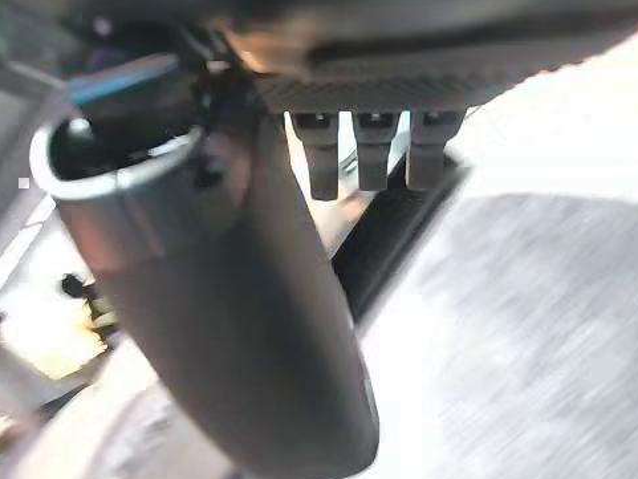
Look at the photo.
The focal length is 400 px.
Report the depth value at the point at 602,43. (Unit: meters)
0.057
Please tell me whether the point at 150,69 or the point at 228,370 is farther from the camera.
point at 228,370
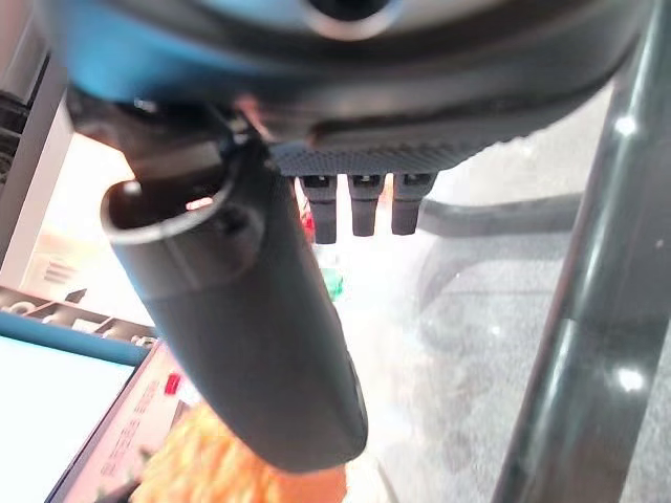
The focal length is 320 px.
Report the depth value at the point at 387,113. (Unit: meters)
0.052
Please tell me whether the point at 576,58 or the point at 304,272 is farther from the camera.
point at 304,272
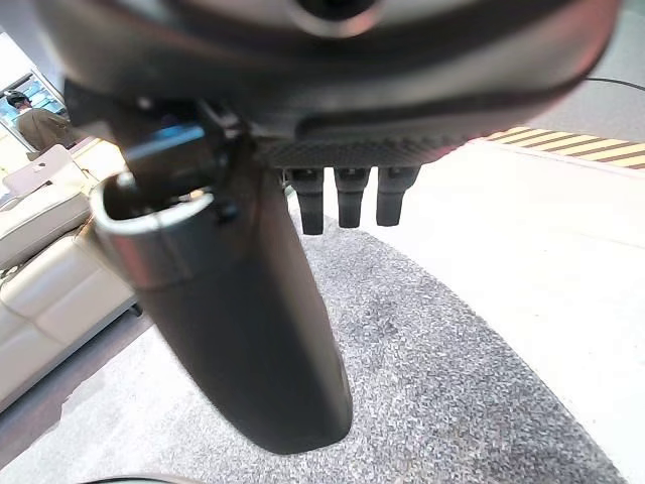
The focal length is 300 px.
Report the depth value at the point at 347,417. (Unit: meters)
0.094
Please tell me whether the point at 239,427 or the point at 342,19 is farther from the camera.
point at 239,427
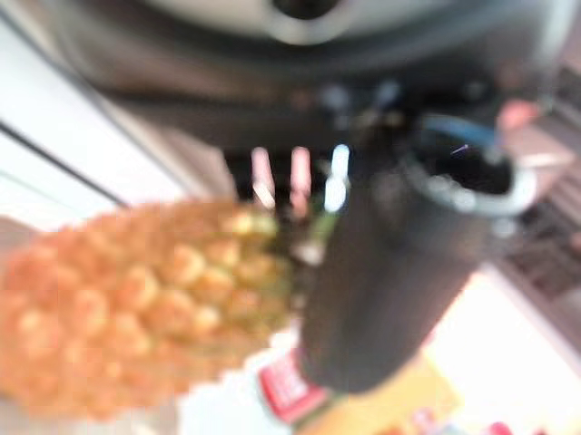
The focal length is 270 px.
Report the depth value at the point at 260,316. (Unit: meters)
0.087
